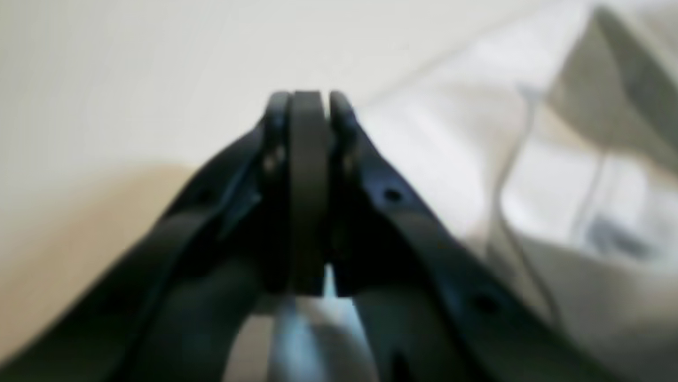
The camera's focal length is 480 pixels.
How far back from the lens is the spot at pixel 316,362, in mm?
approx. 137 millimetres
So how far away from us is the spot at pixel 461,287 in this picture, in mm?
approx. 68 millimetres
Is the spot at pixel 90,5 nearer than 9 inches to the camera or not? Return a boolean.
true
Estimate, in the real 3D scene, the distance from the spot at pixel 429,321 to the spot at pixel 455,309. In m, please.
approx. 0.007 metres
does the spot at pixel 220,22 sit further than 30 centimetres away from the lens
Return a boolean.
false
